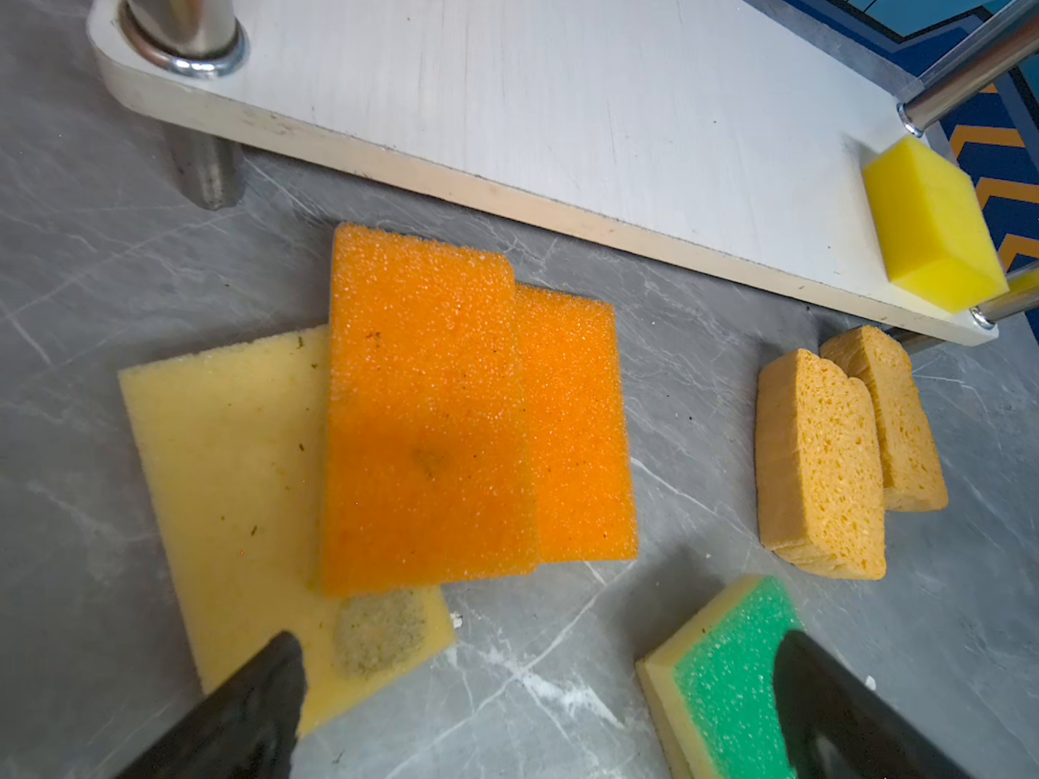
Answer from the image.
To slide the orange-topped rectangular foam sponge @ (430, 486) away from the pale yellow sponge @ (929, 220), which way do I push it, left or right, from the camera's view?
(A) right
(B) left
B
Which way would a fan aimed from the orange-topped rectangular foam sponge @ (430, 486) at the pale yellow sponge @ (929, 220) push the air, left or right as seen by the camera?
(A) right
(B) left
A
